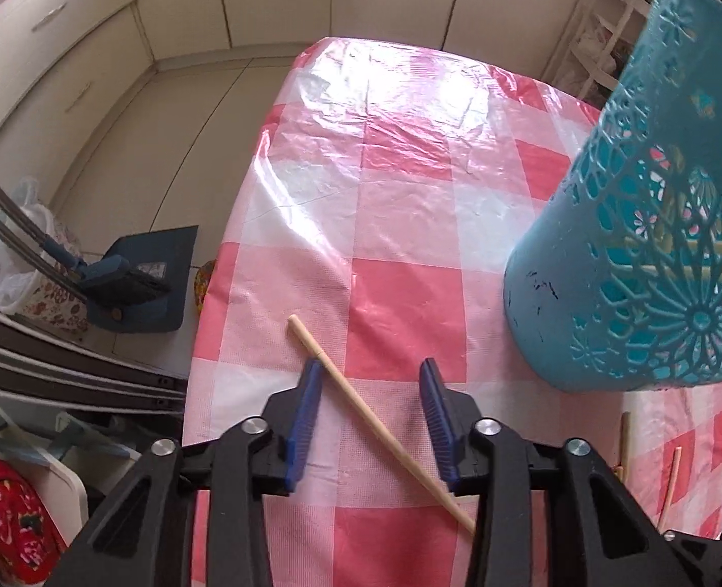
| point [181, 360]/point [348, 459] farther from lens | point [181, 360] |
| point [185, 301] depth (from camera) (centimetres) | 56 |
| depth reading for point [346, 532] (centimetres) | 10 |
| farther from viewpoint point [520, 82] vs point [430, 335] | point [520, 82] |
| depth of point [220, 393] (centimetres) | 12 |
